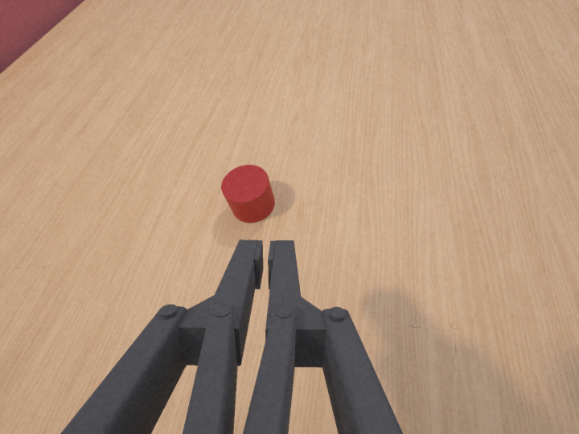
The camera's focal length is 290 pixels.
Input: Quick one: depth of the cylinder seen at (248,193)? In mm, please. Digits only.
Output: 240
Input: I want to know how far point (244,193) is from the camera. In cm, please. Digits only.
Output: 24.0
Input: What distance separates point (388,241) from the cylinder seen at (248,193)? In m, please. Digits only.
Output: 0.122
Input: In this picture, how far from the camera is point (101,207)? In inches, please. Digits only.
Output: 11.6
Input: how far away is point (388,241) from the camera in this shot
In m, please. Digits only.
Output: 0.238
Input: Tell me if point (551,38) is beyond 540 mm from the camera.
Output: No.
